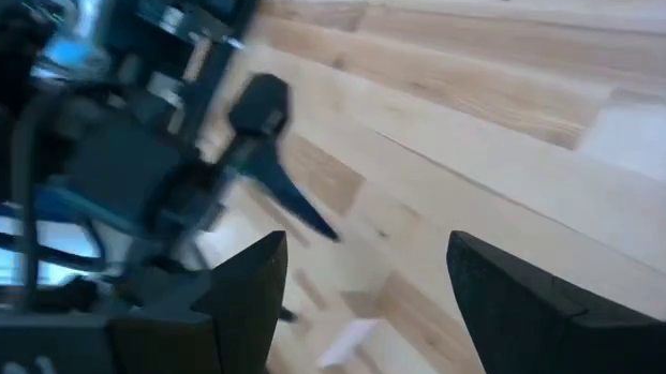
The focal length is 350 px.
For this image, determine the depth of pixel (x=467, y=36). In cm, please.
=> Roughly 29.2cm
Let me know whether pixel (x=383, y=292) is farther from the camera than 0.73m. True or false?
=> False
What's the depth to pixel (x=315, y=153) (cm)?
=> Roughly 39.9cm
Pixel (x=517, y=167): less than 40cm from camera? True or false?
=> True
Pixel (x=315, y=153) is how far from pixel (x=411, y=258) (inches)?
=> Roughly 6.8in
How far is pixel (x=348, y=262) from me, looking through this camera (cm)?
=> Roughly 33.0cm
